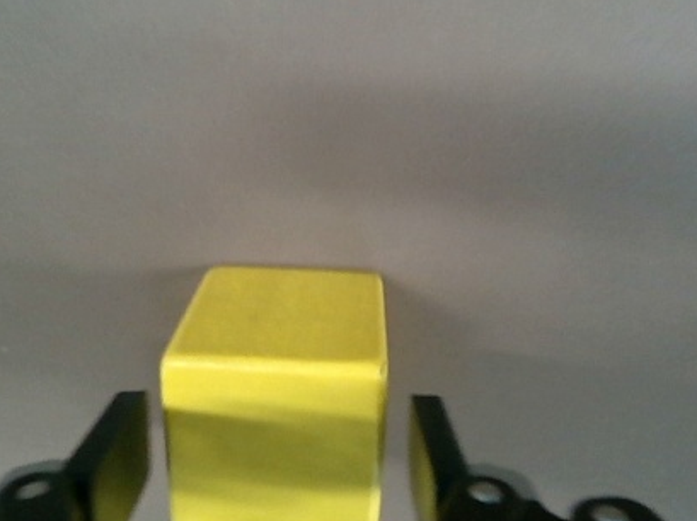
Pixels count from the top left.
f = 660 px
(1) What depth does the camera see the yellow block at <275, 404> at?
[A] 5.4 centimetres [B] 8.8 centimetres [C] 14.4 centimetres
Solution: C
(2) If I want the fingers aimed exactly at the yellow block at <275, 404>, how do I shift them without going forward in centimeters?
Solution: 0.1 centimetres to the left, 1.5 centimetres up
